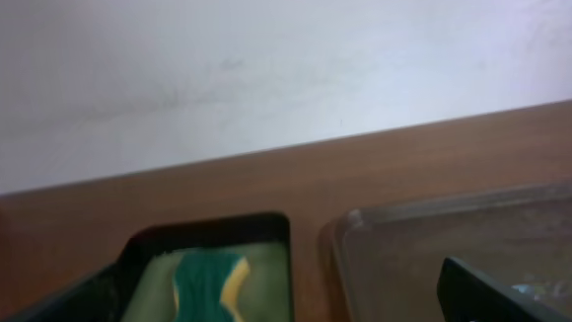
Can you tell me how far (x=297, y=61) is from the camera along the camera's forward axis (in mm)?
570

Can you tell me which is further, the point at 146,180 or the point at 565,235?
the point at 146,180

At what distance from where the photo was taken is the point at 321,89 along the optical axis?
595 mm

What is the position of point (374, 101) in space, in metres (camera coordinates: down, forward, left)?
(-0.114, 0.612, -0.168)

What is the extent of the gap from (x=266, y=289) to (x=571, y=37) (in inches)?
27.56

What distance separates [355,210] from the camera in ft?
1.30

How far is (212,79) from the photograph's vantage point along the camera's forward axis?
0.57 meters

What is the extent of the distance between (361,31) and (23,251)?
0.63 m

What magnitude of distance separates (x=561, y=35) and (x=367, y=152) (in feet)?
1.37

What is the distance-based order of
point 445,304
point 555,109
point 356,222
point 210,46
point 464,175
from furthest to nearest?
point 555,109 → point 210,46 → point 464,175 → point 356,222 → point 445,304

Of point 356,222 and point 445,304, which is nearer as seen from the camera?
point 445,304

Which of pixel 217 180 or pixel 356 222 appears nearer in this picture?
pixel 356 222

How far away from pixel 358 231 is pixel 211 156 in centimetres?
35.8

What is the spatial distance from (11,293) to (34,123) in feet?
1.11

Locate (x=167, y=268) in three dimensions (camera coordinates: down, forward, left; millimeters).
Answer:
(125, 370, 138)

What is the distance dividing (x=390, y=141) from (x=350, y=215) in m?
0.25

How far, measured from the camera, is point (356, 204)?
1.416 feet

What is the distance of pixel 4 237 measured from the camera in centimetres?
48.8

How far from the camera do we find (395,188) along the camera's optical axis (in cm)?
45.5

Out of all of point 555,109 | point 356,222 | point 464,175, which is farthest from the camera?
point 555,109

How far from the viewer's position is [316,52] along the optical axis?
1.859 feet

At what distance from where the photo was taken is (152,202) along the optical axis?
0.52 m

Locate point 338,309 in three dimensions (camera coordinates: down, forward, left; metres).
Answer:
(0.136, 0.292, -0.048)
